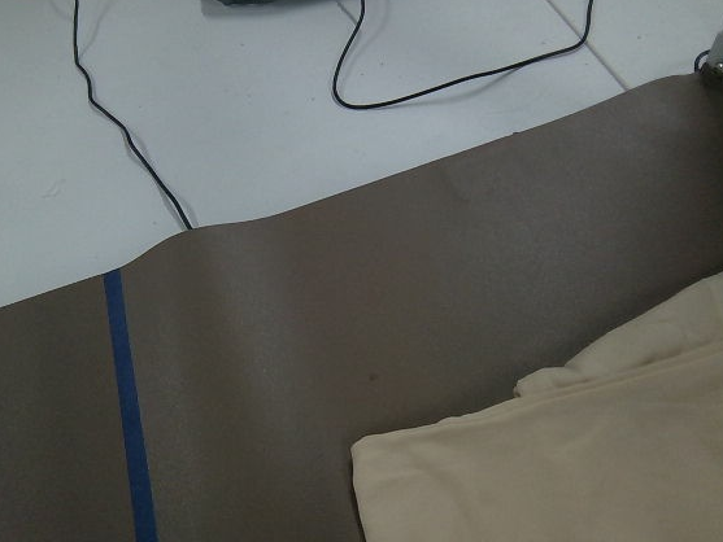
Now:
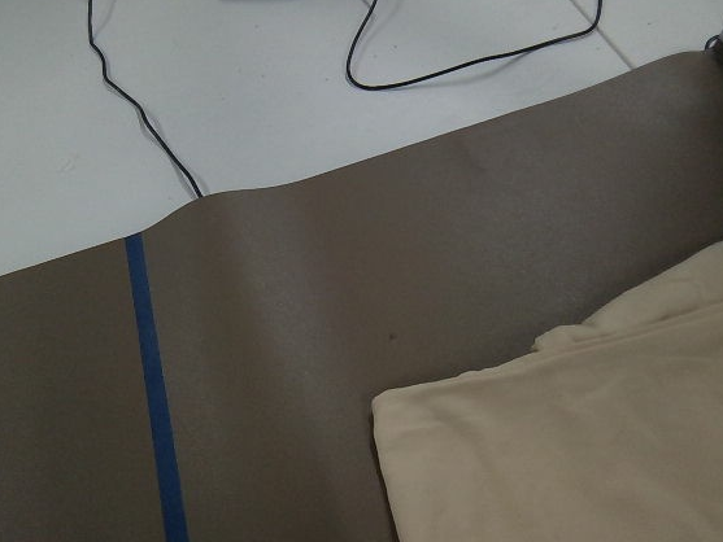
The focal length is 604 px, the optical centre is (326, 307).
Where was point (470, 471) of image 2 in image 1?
[451, 521]
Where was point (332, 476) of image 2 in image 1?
[311, 526]
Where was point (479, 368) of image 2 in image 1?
[460, 414]
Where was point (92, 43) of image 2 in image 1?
[78, 63]
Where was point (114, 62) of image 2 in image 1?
[100, 83]
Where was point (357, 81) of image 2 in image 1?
[344, 100]
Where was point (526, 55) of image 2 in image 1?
[515, 71]
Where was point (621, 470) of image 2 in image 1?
[604, 520]
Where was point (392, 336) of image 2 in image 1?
[373, 378]
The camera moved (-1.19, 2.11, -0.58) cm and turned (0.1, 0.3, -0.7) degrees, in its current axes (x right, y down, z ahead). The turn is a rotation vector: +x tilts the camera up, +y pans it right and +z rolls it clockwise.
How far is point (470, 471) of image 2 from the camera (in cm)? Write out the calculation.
Same point in image 1: (451, 521)
Lens distortion: small
Without the rotation = (451, 521) rotated by (-0.1, -0.3, 0.7) degrees = (445, 523)
Shift in y = 523 - 471 = 52 px
Pixels from centre = 523 - 307 = 216 px
Depth = (focal length * move down - pixels from centre * move ahead) / shift = (604 * 2.11 - 216 * (-0.58)) / 52 = (1274.44 - (-125.28)) / 52 = 1399.72 / 52 = 26.9 cm
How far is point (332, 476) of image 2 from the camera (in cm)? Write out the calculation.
Same point in image 1: (311, 526)
Lens distortion: small
Without the rotation = (311, 526) rotated by (-0.1, -0.3, 0.7) degrees = (305, 527)
Shift in y = 527 - 476 = 51 px
Pixels from centre = 527 - 307 = 220 px
Depth = (focal length * move down - pixels from centre * move ahead) / shift = (604 * 2.11 - 220 * (-0.58)) / 51 = (1274.44 - (-127.6)) / 51 = 1402.04 / 51 = 27.5 cm
